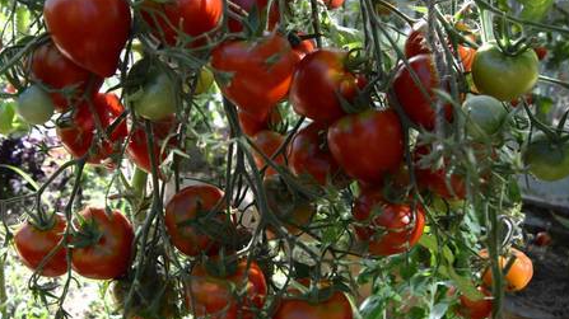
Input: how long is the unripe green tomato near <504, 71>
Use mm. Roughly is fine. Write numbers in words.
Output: fifty-seven millimetres
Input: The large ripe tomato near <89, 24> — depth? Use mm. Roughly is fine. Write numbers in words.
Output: eight hundred sixty-eight millimetres
